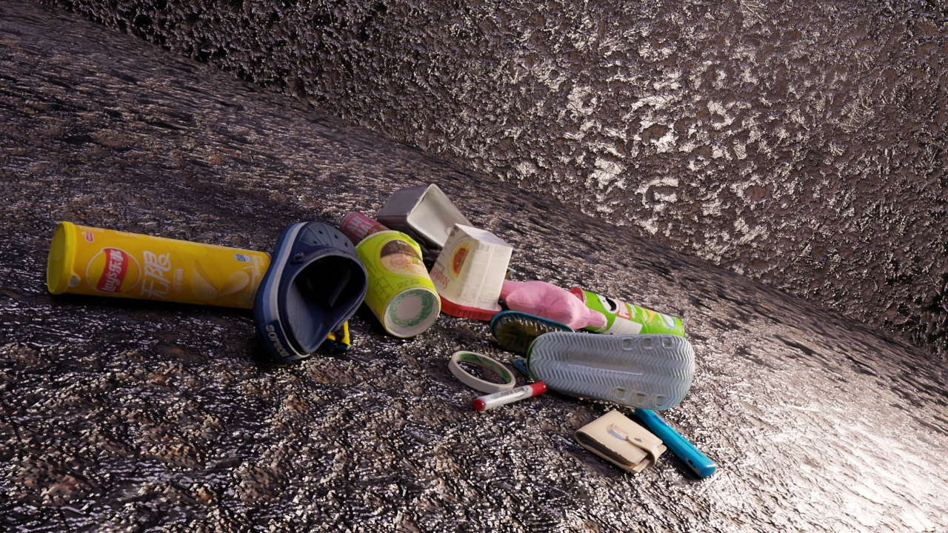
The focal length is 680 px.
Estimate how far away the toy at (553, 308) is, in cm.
113.6
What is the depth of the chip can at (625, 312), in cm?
125.6
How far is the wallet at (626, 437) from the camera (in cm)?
80.8
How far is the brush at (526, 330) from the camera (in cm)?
101.5
